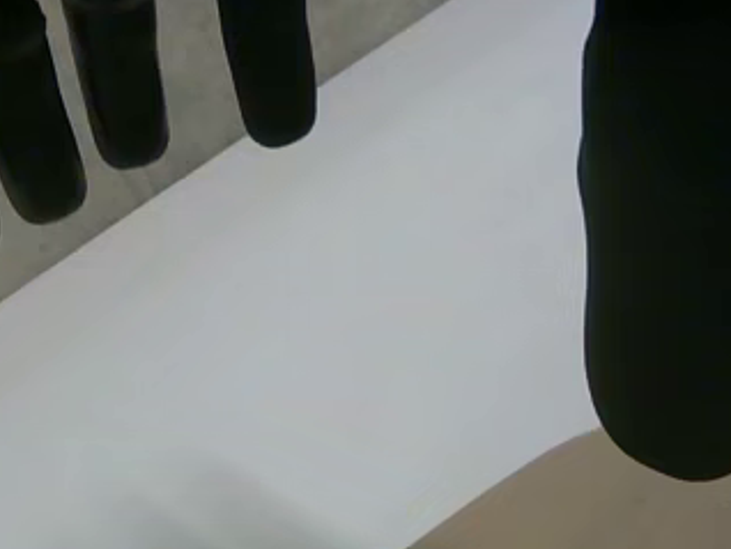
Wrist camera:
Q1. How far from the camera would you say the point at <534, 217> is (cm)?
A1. 38 cm

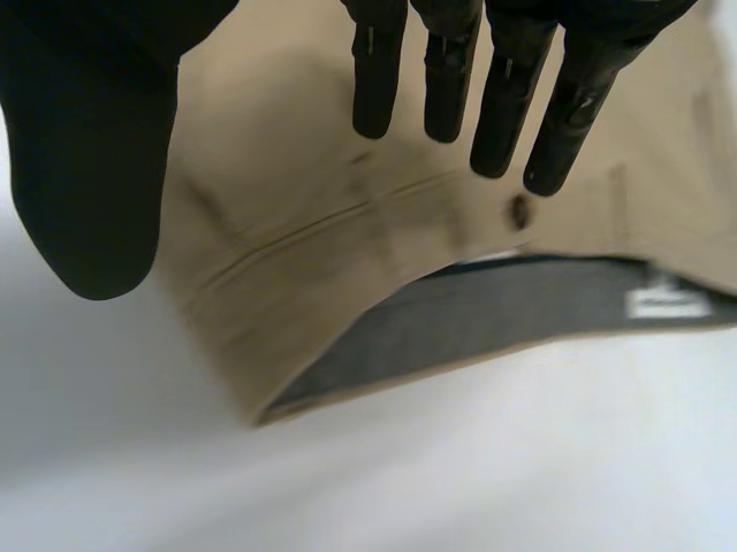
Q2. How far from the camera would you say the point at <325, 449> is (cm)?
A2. 20 cm

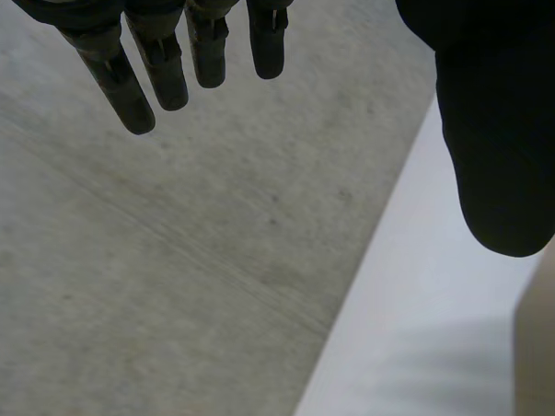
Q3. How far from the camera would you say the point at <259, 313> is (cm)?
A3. 50 cm

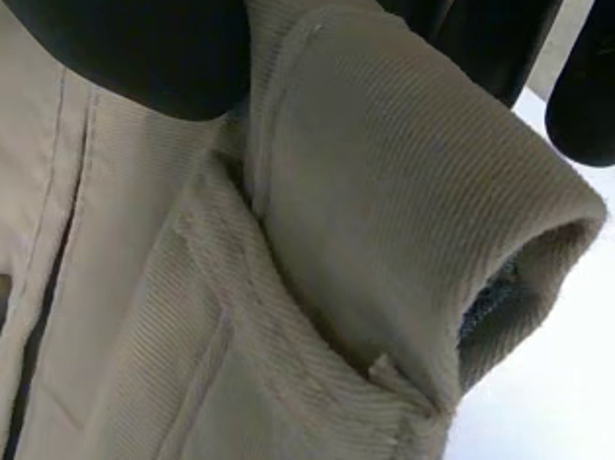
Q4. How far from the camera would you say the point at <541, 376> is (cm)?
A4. 45 cm

